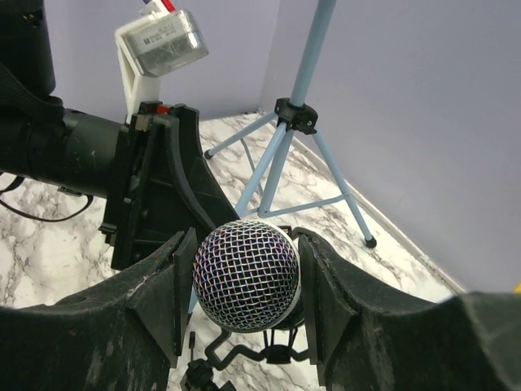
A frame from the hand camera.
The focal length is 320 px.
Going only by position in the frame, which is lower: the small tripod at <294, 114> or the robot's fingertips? the robot's fingertips
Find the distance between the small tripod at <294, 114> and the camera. 41.1 cm
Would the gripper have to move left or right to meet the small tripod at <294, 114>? right
